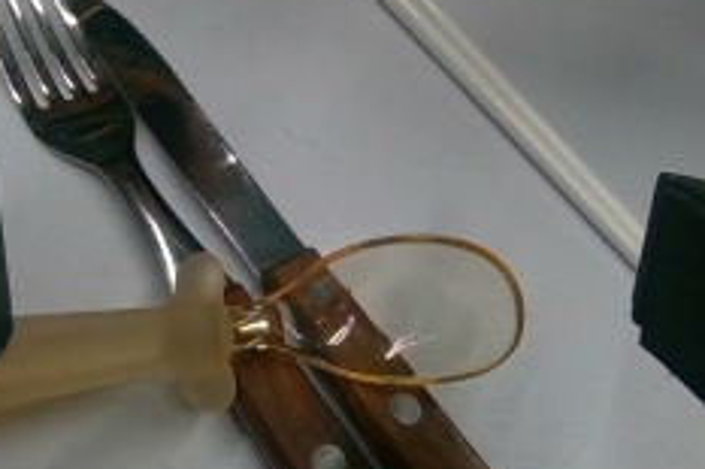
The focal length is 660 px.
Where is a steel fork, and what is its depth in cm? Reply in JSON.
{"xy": [71, 101], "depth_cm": 16.0}
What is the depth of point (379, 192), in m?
0.161
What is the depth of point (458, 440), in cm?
11.4
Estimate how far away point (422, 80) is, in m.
0.191
